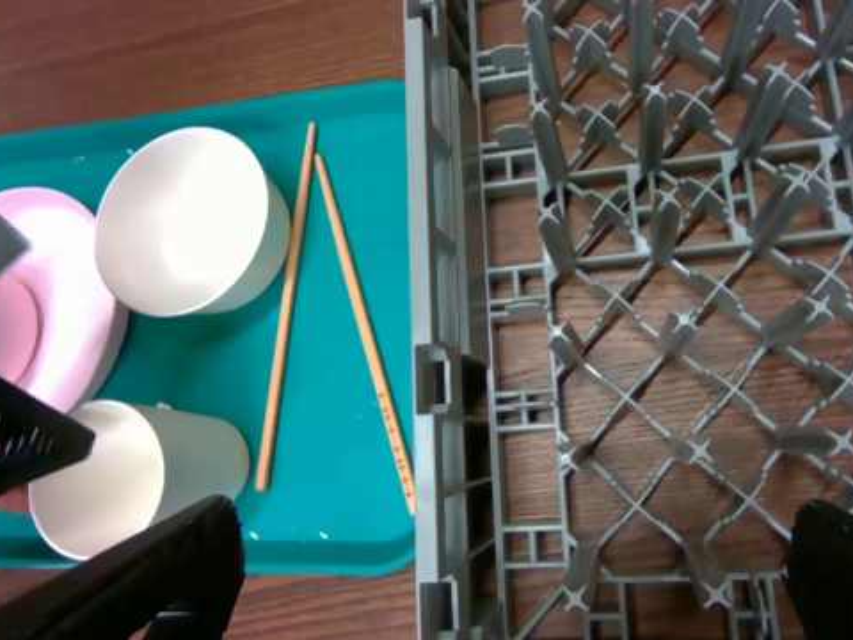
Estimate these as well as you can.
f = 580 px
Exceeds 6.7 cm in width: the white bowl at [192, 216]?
Yes.
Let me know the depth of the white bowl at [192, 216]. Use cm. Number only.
37.3
